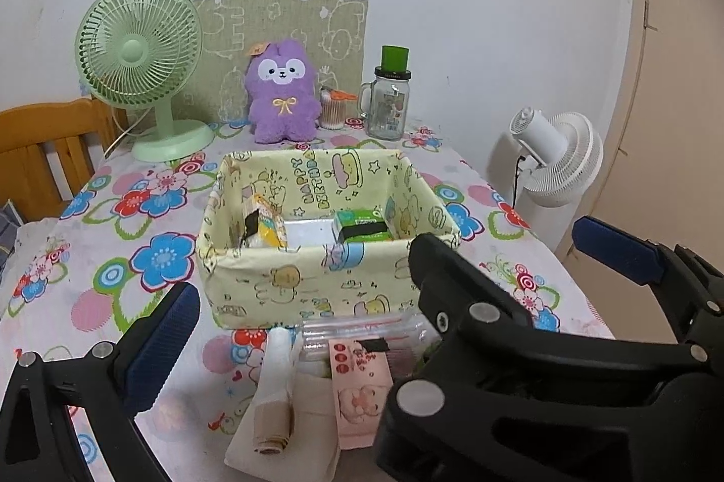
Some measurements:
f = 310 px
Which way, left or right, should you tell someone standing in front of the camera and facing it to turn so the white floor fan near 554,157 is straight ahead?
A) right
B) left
B) left
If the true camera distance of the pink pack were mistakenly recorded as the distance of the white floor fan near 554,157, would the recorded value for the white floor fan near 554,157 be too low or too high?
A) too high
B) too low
B) too low
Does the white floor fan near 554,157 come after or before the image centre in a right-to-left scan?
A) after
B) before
B) before
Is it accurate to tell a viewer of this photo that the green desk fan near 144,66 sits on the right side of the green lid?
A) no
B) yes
A) no
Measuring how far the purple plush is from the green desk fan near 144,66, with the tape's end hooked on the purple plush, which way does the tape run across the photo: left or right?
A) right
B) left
B) left
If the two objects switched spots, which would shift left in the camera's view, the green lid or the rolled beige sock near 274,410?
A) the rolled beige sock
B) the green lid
B) the green lid
